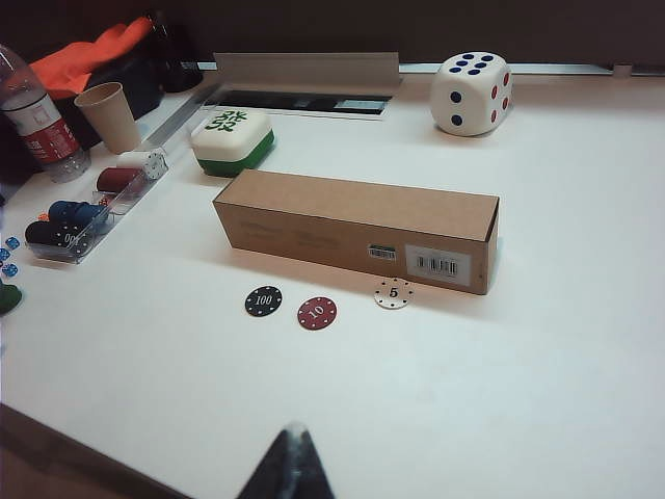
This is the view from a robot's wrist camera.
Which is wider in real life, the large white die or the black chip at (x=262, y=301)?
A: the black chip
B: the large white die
B
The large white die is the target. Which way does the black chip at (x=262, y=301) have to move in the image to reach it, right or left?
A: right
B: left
A
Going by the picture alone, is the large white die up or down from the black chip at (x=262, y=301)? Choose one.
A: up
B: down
A
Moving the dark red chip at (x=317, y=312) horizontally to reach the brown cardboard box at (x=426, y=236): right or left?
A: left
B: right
B
